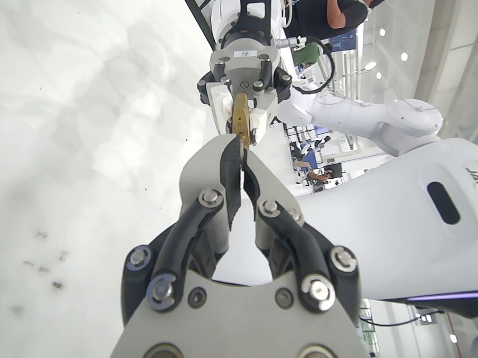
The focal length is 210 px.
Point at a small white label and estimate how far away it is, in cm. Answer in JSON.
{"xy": [250, 53], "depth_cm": 20.7}
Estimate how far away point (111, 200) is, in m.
0.230
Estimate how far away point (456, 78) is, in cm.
419.9
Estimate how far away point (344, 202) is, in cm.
39.7
